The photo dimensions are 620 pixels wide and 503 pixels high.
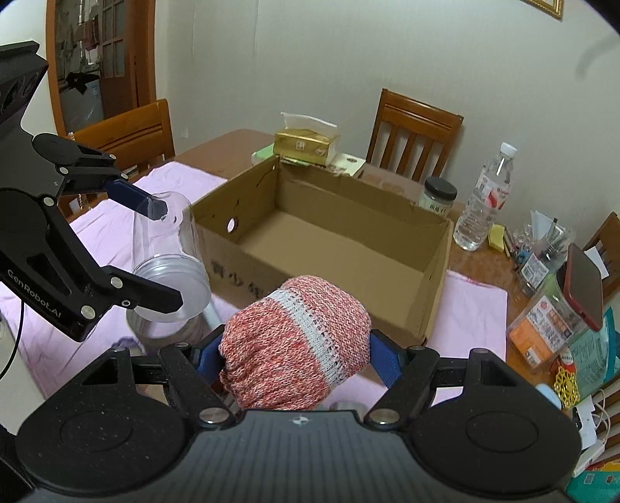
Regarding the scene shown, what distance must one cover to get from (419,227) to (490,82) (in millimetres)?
1038

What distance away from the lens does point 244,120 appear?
1.578 m

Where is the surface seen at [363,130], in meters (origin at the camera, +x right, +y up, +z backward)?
(0.311, 0.659, -1.283)

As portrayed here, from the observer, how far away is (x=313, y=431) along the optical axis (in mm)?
53

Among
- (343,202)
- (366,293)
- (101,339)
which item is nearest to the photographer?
(101,339)

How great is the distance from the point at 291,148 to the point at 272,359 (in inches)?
22.92

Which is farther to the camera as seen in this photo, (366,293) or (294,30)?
(294,30)

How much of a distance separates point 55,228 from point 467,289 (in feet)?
1.676

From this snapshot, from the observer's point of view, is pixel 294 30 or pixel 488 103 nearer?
pixel 488 103

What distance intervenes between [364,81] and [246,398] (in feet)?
4.587

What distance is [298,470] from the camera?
4.1 cm

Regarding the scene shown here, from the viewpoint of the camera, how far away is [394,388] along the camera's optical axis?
0.226ft

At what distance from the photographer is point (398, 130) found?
1176 millimetres

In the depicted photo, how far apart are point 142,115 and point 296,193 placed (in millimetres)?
512

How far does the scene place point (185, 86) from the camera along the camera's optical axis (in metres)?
1.616

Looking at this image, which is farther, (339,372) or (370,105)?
(370,105)

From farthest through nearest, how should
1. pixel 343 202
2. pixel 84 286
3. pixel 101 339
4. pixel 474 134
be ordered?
pixel 474 134, pixel 343 202, pixel 101 339, pixel 84 286

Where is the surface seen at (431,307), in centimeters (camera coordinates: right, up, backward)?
(12.4, -3.9, -25.0)

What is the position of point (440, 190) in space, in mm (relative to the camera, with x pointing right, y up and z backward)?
(270, 144, -499)

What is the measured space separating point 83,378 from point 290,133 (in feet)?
2.110

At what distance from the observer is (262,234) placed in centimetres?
45.9

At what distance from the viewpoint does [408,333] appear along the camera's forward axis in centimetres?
22.7

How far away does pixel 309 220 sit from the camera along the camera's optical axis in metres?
0.487
